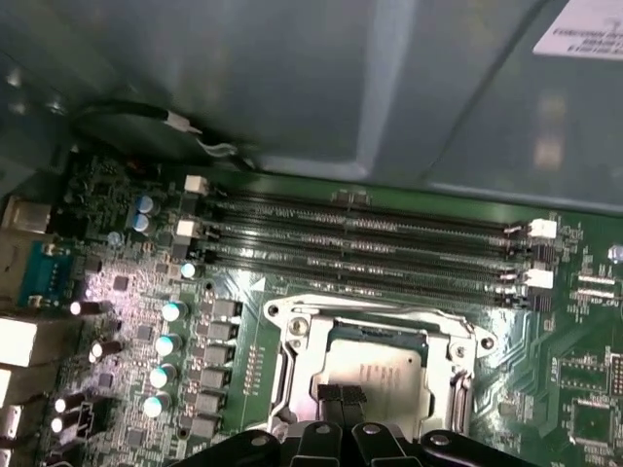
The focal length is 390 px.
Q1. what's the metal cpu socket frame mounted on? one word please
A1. motherboard

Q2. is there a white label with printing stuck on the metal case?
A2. yes, there is

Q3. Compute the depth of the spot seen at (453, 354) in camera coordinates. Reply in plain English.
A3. Estimated at 16.0 centimeters.

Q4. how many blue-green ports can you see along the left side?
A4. there's one blue-green port.

